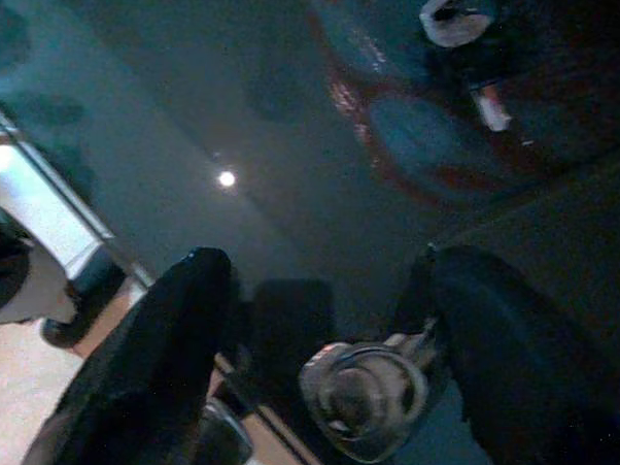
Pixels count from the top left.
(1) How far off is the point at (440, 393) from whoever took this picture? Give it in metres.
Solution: Looks like 0.099m.
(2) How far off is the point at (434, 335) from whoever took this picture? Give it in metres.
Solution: Looks like 0.092m.
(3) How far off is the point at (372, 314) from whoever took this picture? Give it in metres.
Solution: Looks like 0.115m.
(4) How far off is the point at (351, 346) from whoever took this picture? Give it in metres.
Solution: Looks like 0.092m.
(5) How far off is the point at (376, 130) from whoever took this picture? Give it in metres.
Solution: Looks like 0.126m.
